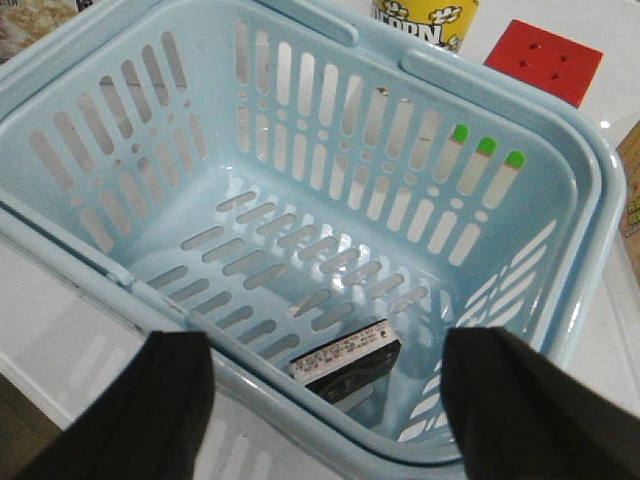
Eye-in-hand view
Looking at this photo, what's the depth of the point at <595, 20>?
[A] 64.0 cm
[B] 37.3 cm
A
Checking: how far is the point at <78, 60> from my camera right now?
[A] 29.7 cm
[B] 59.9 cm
A
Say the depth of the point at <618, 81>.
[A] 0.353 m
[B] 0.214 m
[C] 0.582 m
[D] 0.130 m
C
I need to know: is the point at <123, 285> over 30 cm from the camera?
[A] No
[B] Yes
A
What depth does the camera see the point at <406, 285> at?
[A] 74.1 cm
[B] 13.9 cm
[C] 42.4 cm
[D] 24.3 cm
C
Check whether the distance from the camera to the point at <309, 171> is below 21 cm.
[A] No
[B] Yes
A
